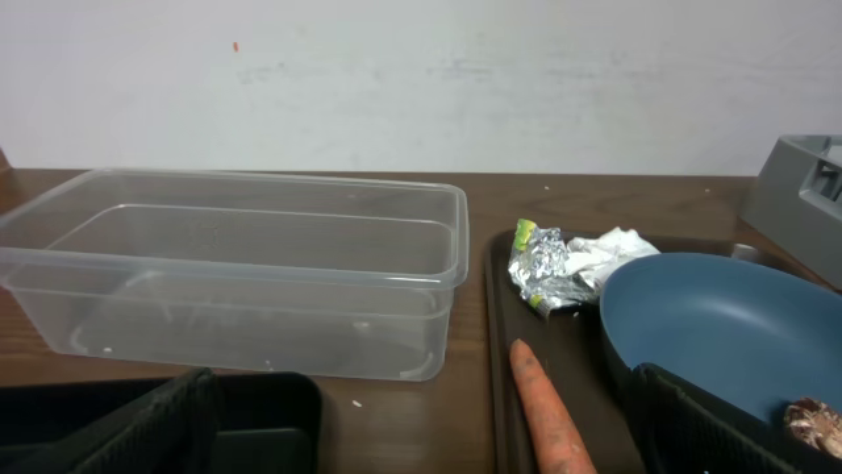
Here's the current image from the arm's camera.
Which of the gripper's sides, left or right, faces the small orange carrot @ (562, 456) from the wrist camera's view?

Right

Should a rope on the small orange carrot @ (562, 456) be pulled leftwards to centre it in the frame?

Yes

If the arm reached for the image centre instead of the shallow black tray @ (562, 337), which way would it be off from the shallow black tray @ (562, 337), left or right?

Left

